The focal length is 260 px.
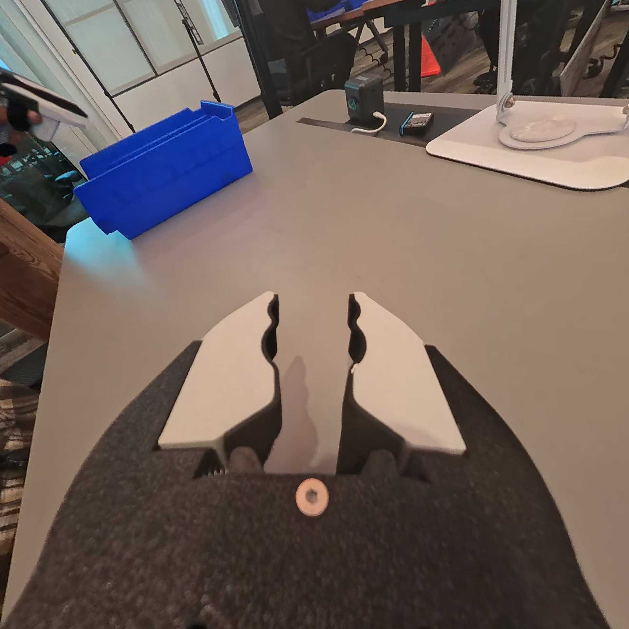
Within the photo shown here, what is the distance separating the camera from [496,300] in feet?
0.683

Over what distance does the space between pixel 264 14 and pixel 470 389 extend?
255.3cm

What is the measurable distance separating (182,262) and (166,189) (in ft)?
0.613

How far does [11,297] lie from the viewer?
0.641 metres

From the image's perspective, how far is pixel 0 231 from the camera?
0.583 meters

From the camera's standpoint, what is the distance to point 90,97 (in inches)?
132.35

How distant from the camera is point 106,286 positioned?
1.299 feet

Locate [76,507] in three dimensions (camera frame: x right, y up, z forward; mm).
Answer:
(-45, -37, 51)

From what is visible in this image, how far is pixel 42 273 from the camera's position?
64.6 centimetres

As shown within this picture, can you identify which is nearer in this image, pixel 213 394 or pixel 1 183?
pixel 213 394

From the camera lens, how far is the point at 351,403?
0.236ft

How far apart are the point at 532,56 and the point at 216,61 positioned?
13.778ft

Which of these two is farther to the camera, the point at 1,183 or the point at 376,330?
the point at 1,183

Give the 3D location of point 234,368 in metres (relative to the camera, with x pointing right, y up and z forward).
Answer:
(-0.025, -0.017, 0.082)

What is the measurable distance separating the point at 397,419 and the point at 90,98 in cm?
518.3

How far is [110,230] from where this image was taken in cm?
44.9

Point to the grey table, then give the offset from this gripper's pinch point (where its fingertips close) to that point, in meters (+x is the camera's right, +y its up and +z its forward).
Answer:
[442, 255], offset (0.123, 0.047, 0.108)
